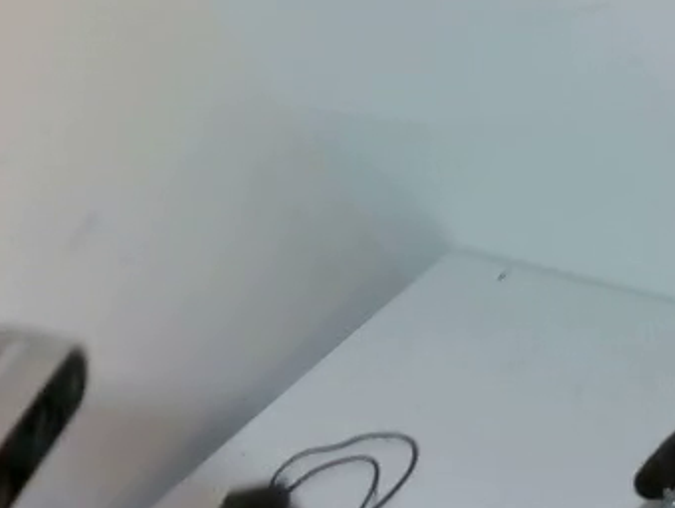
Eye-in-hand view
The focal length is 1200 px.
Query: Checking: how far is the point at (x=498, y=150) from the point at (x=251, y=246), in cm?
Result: approx 39.6 centimetres
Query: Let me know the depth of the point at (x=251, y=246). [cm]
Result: I'd say 133.1 centimetres.
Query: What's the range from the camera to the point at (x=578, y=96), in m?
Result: It's 0.869 metres away.
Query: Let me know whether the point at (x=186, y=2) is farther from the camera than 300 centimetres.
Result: no
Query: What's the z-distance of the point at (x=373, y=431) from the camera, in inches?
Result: The depth is 43.6 inches.
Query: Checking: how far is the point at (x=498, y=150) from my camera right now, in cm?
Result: Somewhere near 102.0 centimetres.
